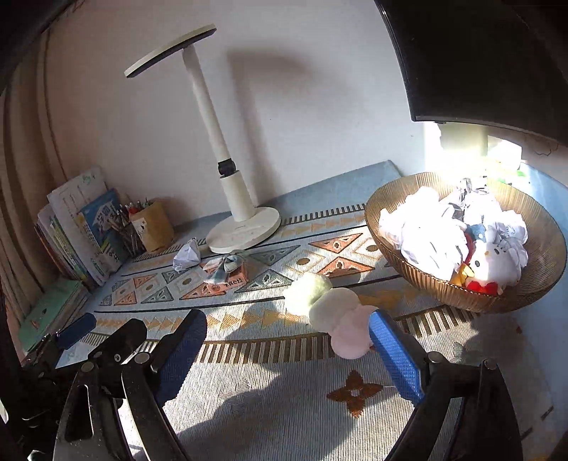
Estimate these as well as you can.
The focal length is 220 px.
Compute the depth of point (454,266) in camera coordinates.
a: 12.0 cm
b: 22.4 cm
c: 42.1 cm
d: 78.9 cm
a
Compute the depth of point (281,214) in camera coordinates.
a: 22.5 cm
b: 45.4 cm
b
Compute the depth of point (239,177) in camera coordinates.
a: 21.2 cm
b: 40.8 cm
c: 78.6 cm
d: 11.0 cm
b
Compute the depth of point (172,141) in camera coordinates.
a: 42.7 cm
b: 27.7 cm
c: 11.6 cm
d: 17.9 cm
a
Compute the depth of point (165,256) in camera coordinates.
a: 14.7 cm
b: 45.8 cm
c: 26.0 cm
b
